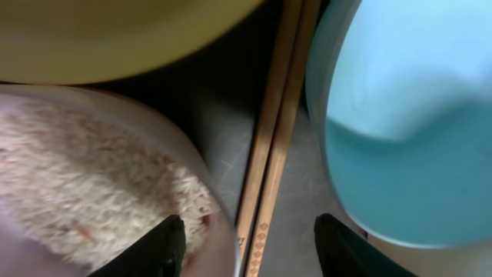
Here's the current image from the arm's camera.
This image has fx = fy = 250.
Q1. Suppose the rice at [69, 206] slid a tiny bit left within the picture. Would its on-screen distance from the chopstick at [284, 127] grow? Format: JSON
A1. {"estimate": "yes"}

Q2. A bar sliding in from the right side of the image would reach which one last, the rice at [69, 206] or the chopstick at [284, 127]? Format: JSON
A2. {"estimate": "the rice"}

